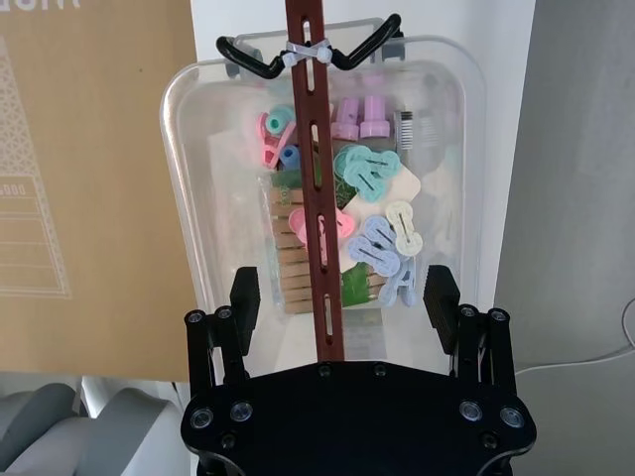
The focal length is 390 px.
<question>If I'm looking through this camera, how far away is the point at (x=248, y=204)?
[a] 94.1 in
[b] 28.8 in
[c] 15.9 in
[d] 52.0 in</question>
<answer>c</answer>
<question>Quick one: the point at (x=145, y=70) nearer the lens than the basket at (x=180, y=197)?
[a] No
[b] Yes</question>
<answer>a</answer>
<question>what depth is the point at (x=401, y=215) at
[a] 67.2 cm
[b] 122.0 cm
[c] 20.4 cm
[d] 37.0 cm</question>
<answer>d</answer>
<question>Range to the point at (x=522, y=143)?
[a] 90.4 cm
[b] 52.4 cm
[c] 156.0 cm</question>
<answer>a</answer>
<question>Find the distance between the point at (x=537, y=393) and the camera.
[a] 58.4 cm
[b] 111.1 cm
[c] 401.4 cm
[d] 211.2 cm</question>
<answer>b</answer>
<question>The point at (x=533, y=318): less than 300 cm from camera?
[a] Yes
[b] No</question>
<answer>a</answer>
